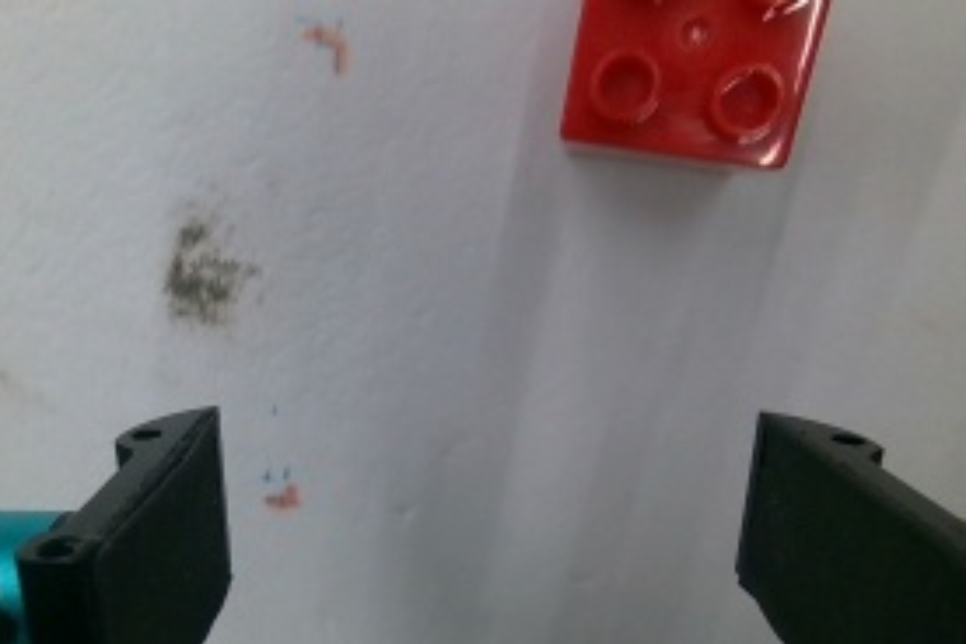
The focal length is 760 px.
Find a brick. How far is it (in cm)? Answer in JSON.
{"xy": [698, 82], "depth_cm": 10.3}
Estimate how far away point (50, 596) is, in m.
0.07
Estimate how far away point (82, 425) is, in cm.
19.0
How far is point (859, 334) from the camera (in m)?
0.14
